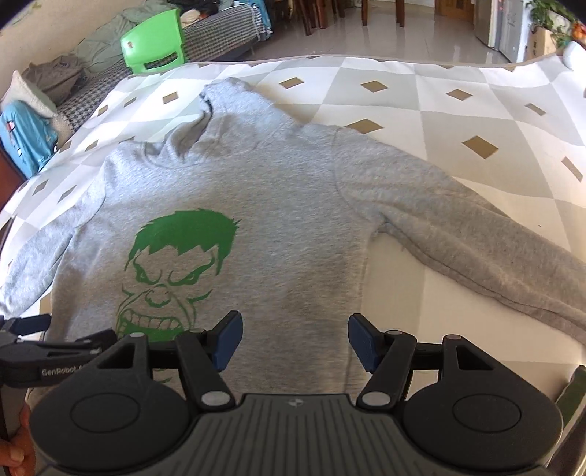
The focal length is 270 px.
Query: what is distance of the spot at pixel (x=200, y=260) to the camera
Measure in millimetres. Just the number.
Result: 241
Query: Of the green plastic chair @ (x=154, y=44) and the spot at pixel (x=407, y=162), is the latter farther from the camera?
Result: No.
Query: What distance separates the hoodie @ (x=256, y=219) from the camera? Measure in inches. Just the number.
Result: 9.9
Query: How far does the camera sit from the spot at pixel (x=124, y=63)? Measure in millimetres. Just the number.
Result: 778
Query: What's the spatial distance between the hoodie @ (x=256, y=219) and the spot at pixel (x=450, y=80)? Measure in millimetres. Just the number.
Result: 527
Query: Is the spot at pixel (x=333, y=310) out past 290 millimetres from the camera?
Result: No.
